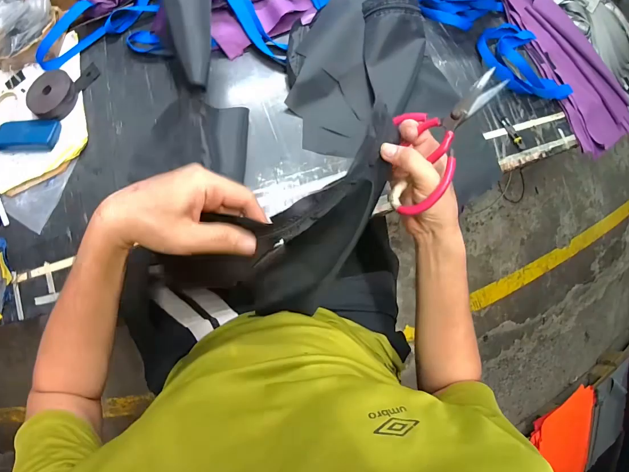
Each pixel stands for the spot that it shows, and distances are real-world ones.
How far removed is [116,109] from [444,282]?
59.2 centimetres

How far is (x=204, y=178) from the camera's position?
0.29 meters

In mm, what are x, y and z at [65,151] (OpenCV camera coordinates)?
(-425, -149, 482)

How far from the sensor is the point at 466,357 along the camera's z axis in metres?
0.41

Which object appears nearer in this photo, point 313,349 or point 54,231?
point 313,349

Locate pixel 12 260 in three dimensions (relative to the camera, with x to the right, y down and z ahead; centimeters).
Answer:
(-53.3, 4.8, 45.4)

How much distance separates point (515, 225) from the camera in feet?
4.85

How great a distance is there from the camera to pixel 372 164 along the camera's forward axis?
14.02 inches

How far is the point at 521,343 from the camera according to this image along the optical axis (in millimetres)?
1385

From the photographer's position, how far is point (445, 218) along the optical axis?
0.36 meters

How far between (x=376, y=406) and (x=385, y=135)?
0.26 meters

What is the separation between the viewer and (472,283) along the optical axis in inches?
56.21

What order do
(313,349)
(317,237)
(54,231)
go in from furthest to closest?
(54,231) > (317,237) > (313,349)

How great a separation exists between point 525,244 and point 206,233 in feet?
5.38

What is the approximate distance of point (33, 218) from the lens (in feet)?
1.55

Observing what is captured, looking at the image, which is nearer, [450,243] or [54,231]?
[450,243]

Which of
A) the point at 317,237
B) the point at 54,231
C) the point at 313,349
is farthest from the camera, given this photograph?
the point at 54,231

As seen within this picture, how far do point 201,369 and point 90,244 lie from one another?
0.549ft

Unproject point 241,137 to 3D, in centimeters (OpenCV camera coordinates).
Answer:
(-10.9, -15.3, 51.9)

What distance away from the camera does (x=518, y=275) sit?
1427 millimetres

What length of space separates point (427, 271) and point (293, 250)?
16.6 centimetres

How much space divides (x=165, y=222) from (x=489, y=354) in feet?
4.98
